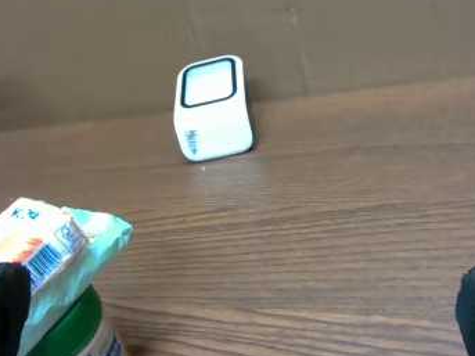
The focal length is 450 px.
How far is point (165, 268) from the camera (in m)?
0.39
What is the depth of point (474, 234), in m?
0.34
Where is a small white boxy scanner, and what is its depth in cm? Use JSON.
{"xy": [213, 123], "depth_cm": 53.0}
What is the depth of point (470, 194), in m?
0.38
